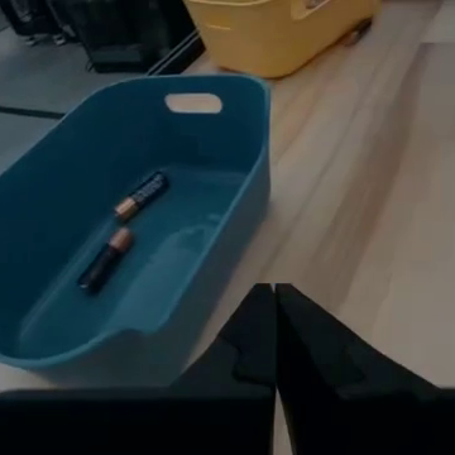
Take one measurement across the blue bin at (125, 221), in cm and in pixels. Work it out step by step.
Physical size ≈ 14.9 cm
Endpoints: (16, 162), (227, 277)
Apparent size = √((227 - 16)² + (277 - 162)²) = 240 px
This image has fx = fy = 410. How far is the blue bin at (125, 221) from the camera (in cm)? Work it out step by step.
Distance from the camera = focal length × physical size / apparent size = 410 × 14.9 / 240 = 25.5 cm
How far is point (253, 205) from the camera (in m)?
0.247
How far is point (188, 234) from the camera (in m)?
0.285
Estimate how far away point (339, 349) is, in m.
0.069
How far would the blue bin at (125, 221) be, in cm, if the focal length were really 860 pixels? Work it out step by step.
Distance from the camera = focal length × physical size / apparent size = 860 × 14.9 / 240 = 53.4 cm
